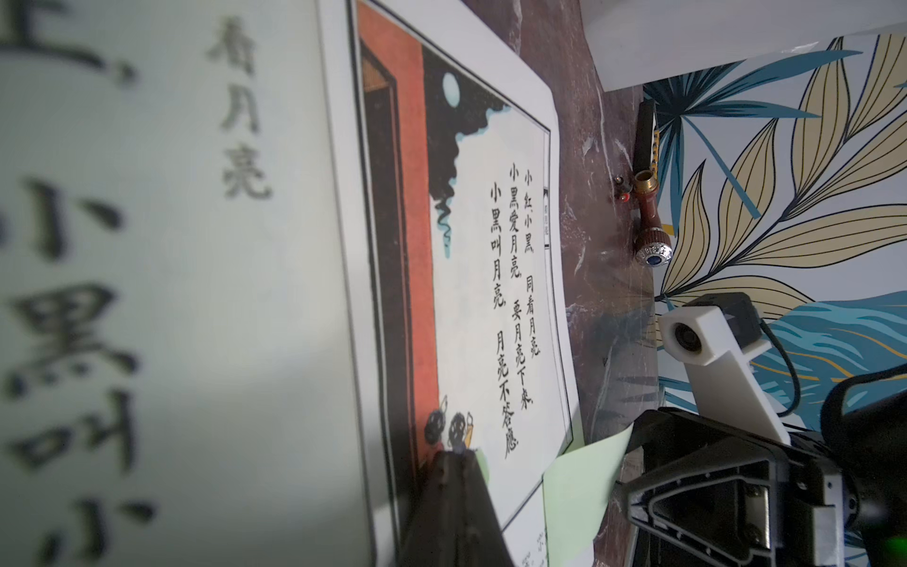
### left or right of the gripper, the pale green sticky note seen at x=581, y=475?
right

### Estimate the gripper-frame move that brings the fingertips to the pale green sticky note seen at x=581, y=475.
Right by 7.3 cm, down by 8.6 cm and forward by 5.2 cm

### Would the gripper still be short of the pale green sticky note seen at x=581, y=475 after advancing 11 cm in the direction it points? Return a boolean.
False

